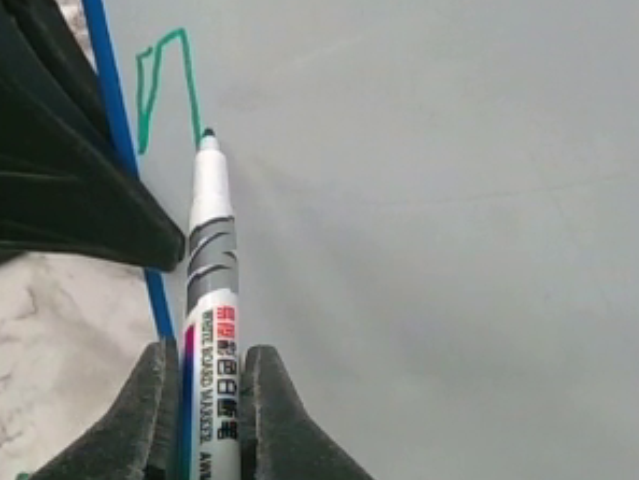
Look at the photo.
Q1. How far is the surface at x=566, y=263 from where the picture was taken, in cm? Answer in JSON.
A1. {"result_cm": 20.4}

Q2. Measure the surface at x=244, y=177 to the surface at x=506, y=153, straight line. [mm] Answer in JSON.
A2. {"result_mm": 67}

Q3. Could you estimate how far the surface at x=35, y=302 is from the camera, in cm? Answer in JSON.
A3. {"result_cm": 41.4}

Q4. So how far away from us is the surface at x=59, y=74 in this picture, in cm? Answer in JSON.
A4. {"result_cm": 22.0}

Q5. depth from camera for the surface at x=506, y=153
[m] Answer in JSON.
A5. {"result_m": 0.194}

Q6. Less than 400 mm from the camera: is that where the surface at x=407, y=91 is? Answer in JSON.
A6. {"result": true}

